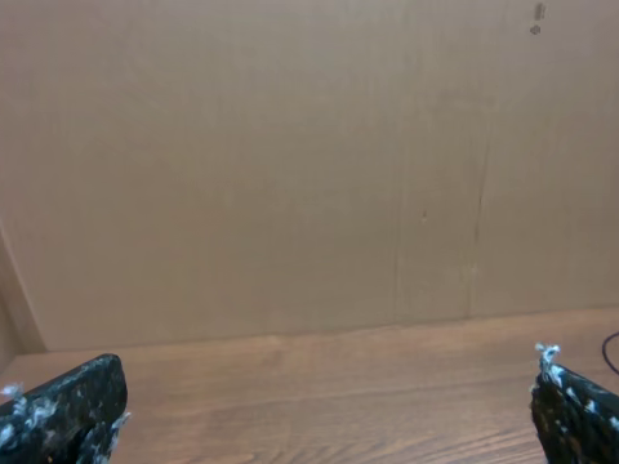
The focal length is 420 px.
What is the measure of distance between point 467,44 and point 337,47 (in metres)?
0.19

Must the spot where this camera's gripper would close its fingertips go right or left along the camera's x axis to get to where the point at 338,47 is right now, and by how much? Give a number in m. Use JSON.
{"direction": "right", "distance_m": 0.038}

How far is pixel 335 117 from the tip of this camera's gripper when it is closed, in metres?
0.59

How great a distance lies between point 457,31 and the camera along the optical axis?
1.964ft

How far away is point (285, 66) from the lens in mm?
619

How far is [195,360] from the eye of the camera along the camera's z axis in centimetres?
77.0

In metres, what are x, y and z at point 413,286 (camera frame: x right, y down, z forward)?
(0.197, 0.103, 0.781)

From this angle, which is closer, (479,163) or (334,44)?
(334,44)

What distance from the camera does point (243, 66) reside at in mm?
619

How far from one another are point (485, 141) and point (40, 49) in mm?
676

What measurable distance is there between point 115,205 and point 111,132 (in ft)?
0.40

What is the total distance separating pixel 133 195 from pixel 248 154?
202mm

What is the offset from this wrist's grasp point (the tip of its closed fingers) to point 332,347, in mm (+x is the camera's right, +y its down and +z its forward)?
(37, 178, 675)

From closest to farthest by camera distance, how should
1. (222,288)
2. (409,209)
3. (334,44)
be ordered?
(334,44), (409,209), (222,288)

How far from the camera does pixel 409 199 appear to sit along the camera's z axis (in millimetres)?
708

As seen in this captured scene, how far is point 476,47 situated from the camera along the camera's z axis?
60.7cm

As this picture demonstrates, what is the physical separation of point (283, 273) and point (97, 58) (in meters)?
0.44

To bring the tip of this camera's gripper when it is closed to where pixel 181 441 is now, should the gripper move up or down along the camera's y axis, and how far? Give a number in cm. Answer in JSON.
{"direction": "down", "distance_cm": 27.0}

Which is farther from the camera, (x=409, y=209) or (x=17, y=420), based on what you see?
(x=409, y=209)

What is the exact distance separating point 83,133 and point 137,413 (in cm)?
44.1

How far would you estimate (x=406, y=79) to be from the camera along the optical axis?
2.057 ft

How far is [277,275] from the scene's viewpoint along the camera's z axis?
76.7cm

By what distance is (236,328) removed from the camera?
813mm

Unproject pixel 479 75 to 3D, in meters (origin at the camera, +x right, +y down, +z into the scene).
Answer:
(0.260, -0.240, 0.625)

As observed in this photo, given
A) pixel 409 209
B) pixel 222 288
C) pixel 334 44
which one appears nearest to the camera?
pixel 334 44

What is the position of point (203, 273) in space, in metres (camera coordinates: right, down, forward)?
(-0.189, 0.075, 0.764)
